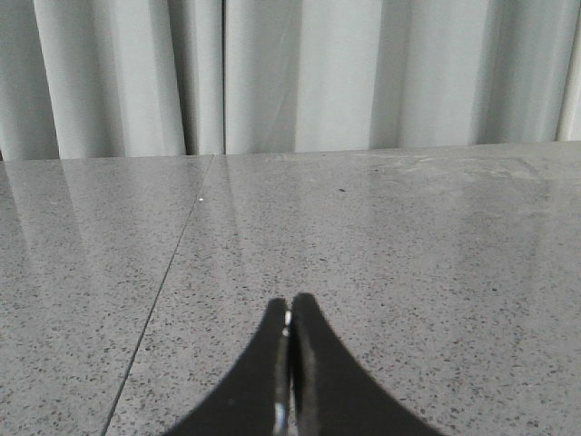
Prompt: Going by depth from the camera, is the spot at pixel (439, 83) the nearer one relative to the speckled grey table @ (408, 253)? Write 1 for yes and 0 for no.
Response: 0

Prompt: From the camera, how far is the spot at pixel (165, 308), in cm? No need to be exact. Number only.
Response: 30

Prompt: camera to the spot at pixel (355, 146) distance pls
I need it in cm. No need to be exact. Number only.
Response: 71

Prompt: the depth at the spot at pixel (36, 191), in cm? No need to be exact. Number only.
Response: 54

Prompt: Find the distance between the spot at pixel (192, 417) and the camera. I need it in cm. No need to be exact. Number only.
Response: 7

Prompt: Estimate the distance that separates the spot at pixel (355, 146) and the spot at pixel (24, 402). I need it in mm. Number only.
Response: 578

